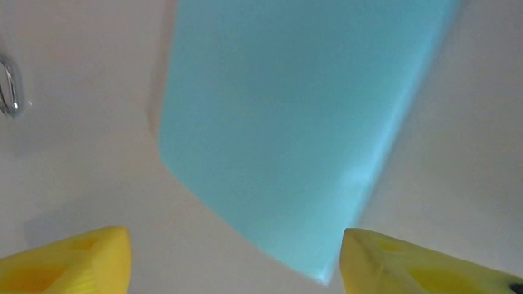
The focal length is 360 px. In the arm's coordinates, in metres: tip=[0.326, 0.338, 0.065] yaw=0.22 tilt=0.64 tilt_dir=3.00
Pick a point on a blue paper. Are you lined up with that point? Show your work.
Blue paper: at (318, 4)
Going straight down, the gripper lands at: (312, 179)
Error right in the picture: about -0.001 m
Error up in the picture: about 0.063 m
Picture right, in the arm's axes = (cos(yaw), sin(yaw)) = (cos(0.22), sin(0.22)) = (0.976, 0.218)
Picture up, in the arm's axes = (-sin(yaw), cos(yaw)) = (-0.218, 0.976)
Move = error right * picture right + error up * picture up = -0.001 * (0.976, 0.218) + 0.063 * (-0.218, 0.976) = (-0.015, 0.061) m
Goal = tip + move = (0.326, 0.338) + (-0.015, 0.061) = (0.311, 0.399) m
Distance to move = sqrt((-0.015)^2 + 0.061^2) = 0.063 m
Lined up (within 0.02 m)? 0.063 >= 0.02, so no
